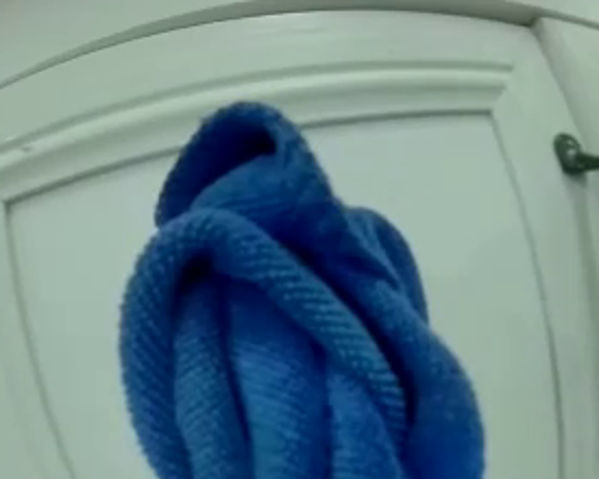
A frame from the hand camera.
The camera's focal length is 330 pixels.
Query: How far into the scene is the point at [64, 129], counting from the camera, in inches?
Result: 3.8
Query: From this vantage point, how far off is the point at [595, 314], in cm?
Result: 10.7
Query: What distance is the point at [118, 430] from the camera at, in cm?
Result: 8.8
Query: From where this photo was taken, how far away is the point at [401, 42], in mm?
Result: 116
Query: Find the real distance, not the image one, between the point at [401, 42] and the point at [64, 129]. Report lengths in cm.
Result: 12.3
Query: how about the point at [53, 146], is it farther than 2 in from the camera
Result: yes
